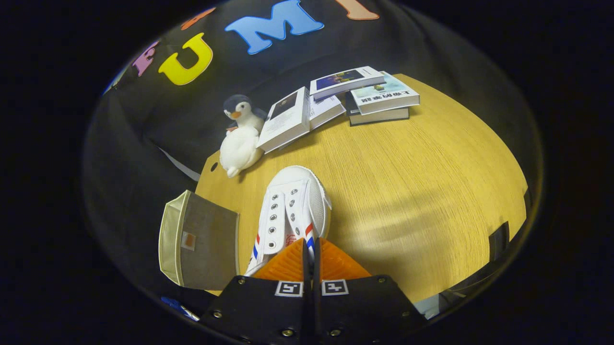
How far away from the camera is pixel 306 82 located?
0.580 m

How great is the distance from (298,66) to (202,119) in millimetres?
584

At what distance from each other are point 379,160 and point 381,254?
21.3 cm

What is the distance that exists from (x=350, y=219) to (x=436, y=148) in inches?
10.28

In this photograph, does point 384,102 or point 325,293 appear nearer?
point 325,293

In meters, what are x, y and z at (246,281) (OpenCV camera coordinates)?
(-0.037, 0.068, 0.066)

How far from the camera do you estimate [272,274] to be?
84mm

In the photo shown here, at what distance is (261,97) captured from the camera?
2.051ft

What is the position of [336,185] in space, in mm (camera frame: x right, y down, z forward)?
(52, 17, 323)

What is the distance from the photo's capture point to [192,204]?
0.889 feet

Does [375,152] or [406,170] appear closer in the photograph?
[406,170]

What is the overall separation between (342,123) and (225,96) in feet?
1.950

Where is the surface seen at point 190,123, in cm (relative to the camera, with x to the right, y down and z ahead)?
(-68.5, -35.6, 64.4)

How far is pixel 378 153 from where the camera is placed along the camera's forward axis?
1.054 ft

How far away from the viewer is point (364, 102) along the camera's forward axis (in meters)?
0.328

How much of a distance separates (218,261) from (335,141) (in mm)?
449

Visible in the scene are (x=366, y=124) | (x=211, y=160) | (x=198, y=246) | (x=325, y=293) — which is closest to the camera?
(x=325, y=293)

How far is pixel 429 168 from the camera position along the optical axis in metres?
0.250

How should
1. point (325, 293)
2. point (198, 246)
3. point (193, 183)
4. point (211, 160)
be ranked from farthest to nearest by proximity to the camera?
point (193, 183) → point (211, 160) → point (198, 246) → point (325, 293)

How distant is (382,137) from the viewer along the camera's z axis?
0.339 m

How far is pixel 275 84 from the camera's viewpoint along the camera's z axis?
0.576 meters

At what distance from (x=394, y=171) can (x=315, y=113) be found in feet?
0.908

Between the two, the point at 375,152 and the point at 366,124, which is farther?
the point at 366,124
